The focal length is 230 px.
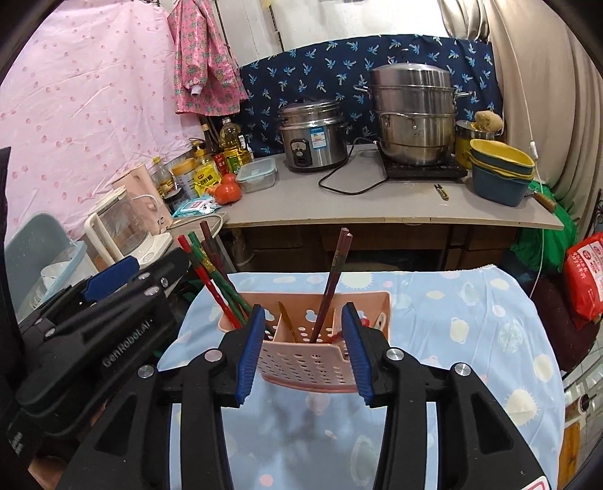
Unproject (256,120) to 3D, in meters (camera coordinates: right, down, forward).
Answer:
(-0.236, -0.672, 1.027)

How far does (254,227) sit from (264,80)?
0.71 m

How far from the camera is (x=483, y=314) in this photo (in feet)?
0.94

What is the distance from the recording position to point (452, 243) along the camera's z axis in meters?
0.67

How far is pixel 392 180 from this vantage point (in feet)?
2.24

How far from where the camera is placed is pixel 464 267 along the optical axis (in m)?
0.71

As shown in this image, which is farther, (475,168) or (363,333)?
(475,168)

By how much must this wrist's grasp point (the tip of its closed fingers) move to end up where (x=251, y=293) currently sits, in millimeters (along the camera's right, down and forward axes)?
(-63, 12, 148)

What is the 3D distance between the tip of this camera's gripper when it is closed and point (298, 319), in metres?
0.17

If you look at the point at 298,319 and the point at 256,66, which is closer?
the point at 298,319

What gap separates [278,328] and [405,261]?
0.91 metres

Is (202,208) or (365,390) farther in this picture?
(202,208)

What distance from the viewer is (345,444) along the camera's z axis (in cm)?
22.3

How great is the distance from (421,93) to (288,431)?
801 millimetres

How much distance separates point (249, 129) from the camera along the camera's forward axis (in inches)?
42.34

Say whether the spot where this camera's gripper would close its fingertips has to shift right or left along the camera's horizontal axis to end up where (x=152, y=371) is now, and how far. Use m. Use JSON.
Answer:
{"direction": "left", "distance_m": 0.054}

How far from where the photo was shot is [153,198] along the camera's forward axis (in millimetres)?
568

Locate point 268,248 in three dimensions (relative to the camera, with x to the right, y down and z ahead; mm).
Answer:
(-130, -19, 870)

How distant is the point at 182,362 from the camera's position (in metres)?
0.37

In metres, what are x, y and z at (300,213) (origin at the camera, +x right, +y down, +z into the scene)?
(-0.006, -0.111, 0.632)

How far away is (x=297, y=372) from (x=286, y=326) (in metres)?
0.06

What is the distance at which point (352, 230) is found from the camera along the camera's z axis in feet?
2.31

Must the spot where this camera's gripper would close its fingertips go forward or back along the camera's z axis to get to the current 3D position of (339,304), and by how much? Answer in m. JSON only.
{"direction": "forward", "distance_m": 0.124}

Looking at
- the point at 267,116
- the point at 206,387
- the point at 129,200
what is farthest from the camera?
the point at 267,116

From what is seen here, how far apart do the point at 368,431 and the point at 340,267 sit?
0.735 ft

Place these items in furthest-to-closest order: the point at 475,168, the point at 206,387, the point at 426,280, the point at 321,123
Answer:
the point at 321,123, the point at 475,168, the point at 426,280, the point at 206,387

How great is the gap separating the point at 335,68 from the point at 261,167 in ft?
1.82
